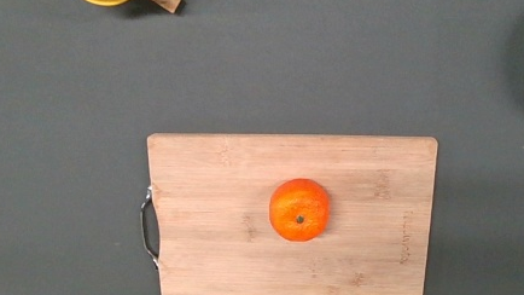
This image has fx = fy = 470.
width check, the orange vs 10 centimeters: is it wider
True or false?
Answer:
false
What's the distance to the orange from the camera position? In cm, please. Round it.
Answer:
49
